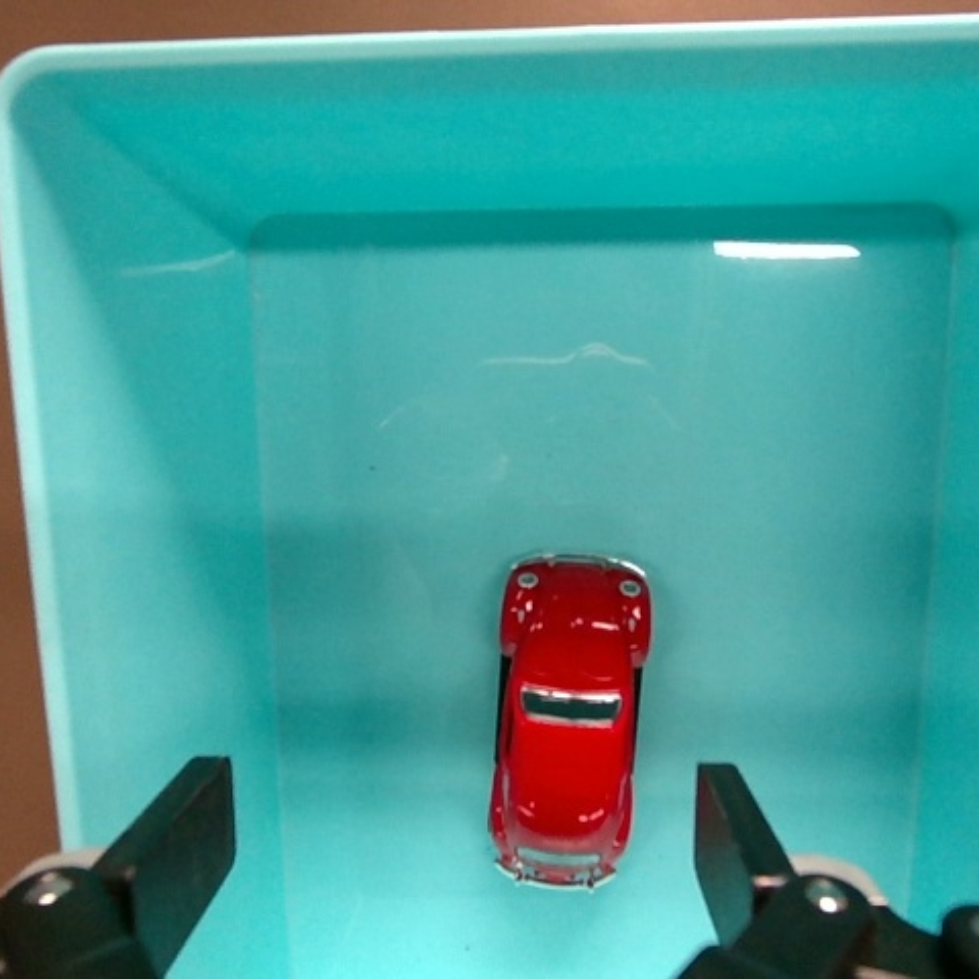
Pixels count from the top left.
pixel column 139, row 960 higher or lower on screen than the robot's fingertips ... Lower.
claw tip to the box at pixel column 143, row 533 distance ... 4.5 inches.
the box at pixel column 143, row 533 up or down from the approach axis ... Up.
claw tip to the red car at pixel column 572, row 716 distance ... 2.6 inches.
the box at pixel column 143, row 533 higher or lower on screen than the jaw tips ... Higher.
